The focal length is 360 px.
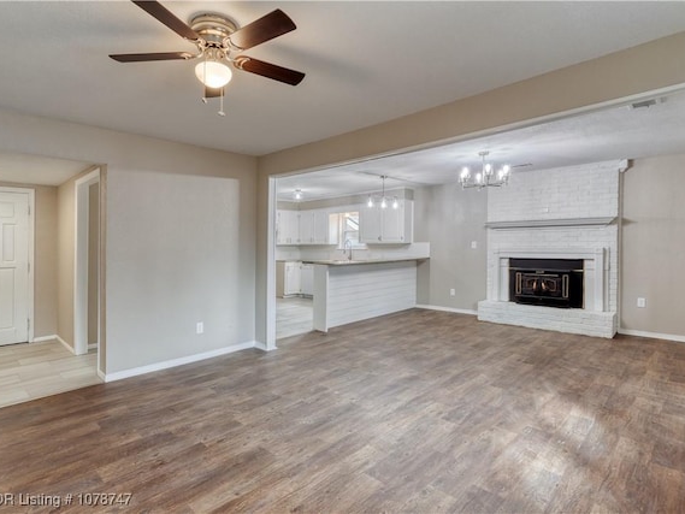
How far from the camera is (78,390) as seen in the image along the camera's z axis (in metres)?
3.29

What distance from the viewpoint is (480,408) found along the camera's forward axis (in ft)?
9.98

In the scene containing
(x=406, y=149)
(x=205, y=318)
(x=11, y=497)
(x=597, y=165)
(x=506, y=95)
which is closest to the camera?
(x=11, y=497)

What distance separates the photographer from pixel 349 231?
8.89 meters

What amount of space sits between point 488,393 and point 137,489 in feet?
9.29

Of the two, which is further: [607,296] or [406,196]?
[406,196]

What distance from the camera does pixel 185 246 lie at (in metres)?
4.02

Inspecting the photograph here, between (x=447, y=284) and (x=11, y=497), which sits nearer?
(x=11, y=497)

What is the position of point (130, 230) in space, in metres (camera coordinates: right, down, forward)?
(-2.15, -0.27, 3.59)

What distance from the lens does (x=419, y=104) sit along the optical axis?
289cm

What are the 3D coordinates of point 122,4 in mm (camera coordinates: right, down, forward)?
(-1023, -1173, 1642)

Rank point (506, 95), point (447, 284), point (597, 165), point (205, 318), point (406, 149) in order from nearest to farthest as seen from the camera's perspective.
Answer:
point (506, 95) < point (406, 149) < point (205, 318) < point (597, 165) < point (447, 284)

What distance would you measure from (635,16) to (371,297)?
5213mm

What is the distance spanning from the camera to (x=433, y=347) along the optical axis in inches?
189

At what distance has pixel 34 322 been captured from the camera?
4.85 m

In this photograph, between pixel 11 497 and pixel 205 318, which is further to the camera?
pixel 205 318

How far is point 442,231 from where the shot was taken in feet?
24.1

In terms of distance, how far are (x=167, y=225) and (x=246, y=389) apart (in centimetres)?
193

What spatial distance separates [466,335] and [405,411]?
9.08 feet

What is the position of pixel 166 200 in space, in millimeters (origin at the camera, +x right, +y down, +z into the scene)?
(-1903, -612, 3843)

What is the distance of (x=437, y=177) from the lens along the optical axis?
6.47 metres

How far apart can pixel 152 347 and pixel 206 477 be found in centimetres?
212

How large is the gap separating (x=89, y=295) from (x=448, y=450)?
448 cm
